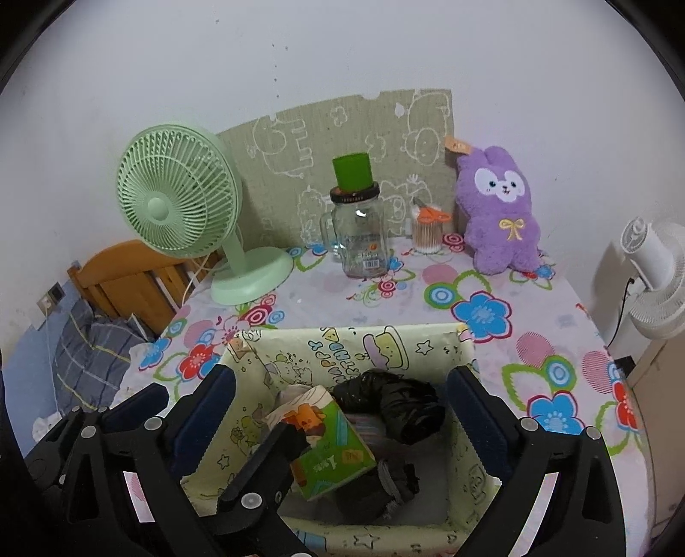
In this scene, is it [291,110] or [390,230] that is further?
[390,230]

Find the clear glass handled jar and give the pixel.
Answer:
[361,240]

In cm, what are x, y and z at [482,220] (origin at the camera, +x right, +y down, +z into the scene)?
(21.4, -11.1, 34.5)

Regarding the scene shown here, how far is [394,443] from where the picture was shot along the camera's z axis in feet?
0.578

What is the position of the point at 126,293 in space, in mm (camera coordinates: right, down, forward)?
(-769, 0, 721)

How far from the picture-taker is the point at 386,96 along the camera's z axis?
348 millimetres

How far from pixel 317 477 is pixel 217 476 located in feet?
0.271

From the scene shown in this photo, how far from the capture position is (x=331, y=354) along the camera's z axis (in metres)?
0.210

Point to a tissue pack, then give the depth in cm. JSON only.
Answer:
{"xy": [333, 445], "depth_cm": 15.3}

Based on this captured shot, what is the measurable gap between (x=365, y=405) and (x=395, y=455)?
0.047 meters

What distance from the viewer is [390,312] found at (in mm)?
347

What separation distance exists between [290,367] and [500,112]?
1.694 ft

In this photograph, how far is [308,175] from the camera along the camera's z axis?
462 millimetres

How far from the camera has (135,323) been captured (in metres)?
0.766

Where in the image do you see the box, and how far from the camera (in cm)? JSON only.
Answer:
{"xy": [432, 338], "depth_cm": 18.6}

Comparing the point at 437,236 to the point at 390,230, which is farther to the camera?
the point at 390,230

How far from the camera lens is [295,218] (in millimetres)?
523

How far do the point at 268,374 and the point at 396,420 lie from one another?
13.6cm

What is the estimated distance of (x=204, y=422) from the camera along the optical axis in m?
0.076

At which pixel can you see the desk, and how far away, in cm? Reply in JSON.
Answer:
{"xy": [535, 325], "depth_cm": 26.7}
